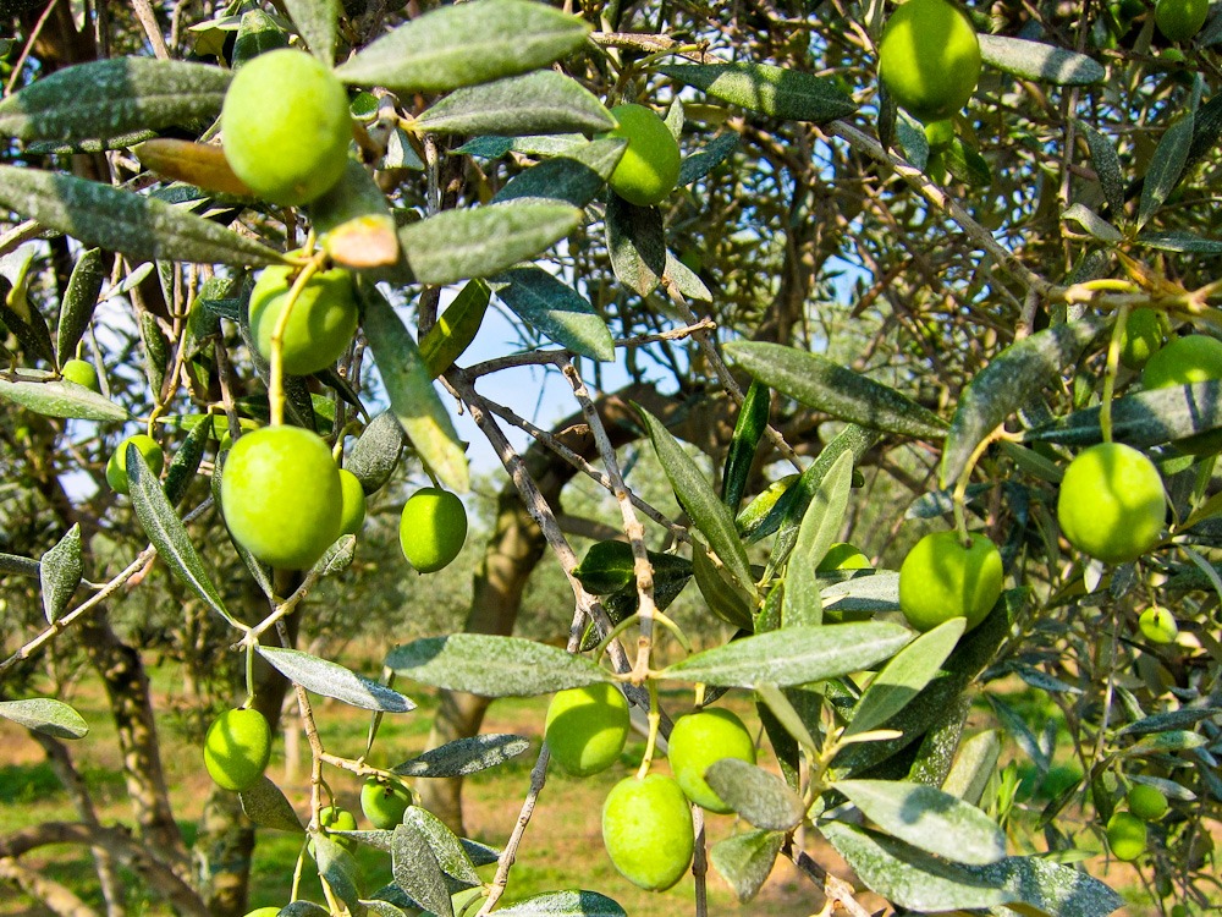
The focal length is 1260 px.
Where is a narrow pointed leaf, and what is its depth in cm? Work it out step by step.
Location: (793, 655)
Edges: (661, 675), (911, 636)
Size in the image = sqrt((911 - 661)^2 + (675 - 636)^2) = 253 px
Actual size: about 4.4 cm
Depth = focal length * actual size / size in the image = 1260 * 4.4 / 253 = 21.9 cm
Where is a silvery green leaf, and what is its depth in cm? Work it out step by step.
Location: (335, 681)
Edges: (258, 651), (413, 709)
Size in the image = sqrt((413 - 258)^2 + (709 - 651)^2) = 165 px
Actual size: about 3.6 cm
Depth = focal length * actual size / size in the image = 1260 * 3.6 / 165 = 27.5 cm
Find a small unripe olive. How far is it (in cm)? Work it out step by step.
Location: (286, 127)
Edges: (278, 50), (296, 204)
Size in the image = sqrt((296 - 278)^2 + (204 - 50)^2) = 155 px
Actual size: about 2.4 cm
Depth = focal length * actual size / size in the image = 1260 * 2.4 / 155 = 19.5 cm
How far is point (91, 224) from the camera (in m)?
0.203
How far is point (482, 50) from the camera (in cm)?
20.4
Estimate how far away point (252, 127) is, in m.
0.190
